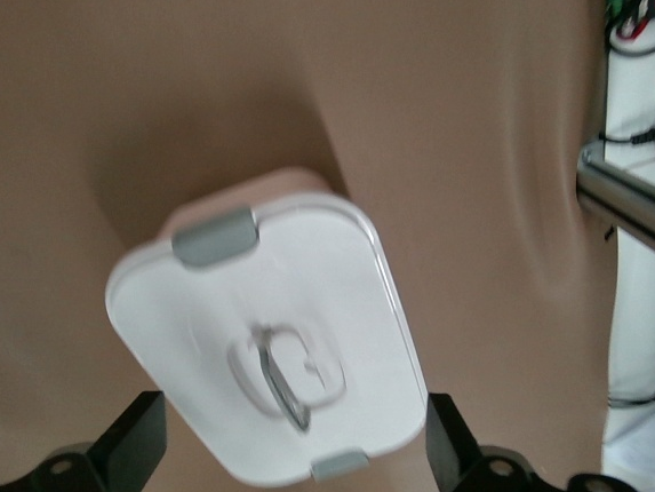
Relative to the camera, the surface at column 620, row 185 sits at a depth of 47.0 cm.
Relative to the camera, the surface at column 95, row 82 sits at a depth of 41.5 cm.
Relative to the camera, the surface at column 408, row 76 sits at a depth of 44.9 cm.
